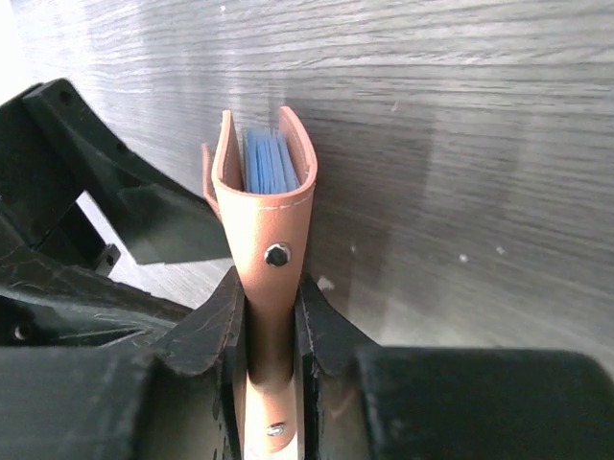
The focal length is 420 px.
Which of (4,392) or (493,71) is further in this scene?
(493,71)

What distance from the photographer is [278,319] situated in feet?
0.379

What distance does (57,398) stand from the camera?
30 millimetres

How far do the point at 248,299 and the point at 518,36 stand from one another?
94 mm

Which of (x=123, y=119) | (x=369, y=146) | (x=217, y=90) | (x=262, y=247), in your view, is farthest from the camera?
(x=123, y=119)

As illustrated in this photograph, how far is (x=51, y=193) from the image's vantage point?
0.177 m

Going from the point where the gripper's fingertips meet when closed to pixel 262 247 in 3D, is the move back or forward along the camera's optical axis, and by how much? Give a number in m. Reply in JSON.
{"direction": "back", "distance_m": 0.048}

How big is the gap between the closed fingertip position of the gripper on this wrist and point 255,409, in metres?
0.045

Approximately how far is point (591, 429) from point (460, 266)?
0.103 m

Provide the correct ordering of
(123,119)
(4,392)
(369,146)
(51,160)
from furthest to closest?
(123,119)
(51,160)
(369,146)
(4,392)

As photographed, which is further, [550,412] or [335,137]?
[335,137]

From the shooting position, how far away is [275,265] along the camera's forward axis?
0.105 metres

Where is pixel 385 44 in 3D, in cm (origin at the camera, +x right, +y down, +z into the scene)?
(2.4, -5.7, 13.0)

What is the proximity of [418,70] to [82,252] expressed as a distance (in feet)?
0.577

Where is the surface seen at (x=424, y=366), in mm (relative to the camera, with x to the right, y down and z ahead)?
(9, 11, 34)

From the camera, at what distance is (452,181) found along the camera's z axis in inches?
4.93

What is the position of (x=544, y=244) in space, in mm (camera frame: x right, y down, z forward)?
(62, 4, 111)

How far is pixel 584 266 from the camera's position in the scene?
4.16 inches

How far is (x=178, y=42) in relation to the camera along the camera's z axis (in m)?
0.221

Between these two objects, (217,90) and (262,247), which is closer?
(262,247)

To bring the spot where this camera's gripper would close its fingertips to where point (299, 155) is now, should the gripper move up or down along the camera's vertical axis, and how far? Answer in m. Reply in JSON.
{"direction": "up", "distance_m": 0.039}

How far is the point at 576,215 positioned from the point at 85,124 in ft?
0.612

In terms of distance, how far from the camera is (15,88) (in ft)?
1.931

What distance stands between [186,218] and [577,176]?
15.2cm

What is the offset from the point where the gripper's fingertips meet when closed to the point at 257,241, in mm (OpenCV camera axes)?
(0, -15, -48)

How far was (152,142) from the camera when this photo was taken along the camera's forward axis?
28.4 cm

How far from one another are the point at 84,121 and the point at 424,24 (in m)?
0.147
